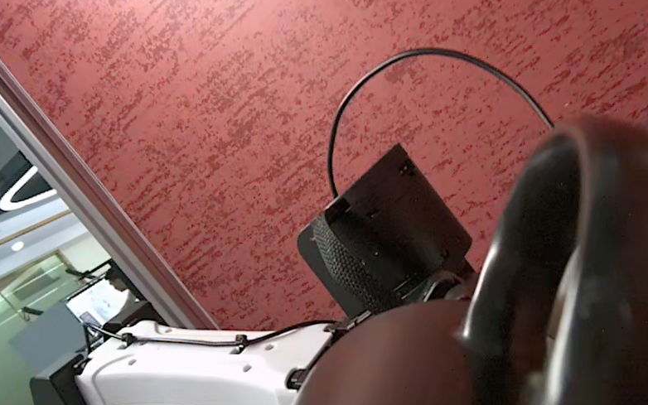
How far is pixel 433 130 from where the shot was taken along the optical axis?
61.5 centimetres

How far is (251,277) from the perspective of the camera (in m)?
0.75

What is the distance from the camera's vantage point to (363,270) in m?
0.27

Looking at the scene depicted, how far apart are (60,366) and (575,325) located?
430 mm

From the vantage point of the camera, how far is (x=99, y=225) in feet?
2.53

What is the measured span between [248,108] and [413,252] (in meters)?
0.46

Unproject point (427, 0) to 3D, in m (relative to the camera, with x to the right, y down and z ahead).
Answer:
(0.109, -0.186, 0.583)

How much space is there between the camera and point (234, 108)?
0.69 metres

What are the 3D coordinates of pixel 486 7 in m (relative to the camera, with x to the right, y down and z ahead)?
(0.165, -0.179, 0.563)

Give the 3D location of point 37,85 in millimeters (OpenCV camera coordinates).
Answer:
(-319, -118, 776)

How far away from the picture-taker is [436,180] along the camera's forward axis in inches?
24.74

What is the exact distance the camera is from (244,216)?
2.390ft

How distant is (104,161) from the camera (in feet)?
2.55

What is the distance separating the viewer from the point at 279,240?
722 millimetres
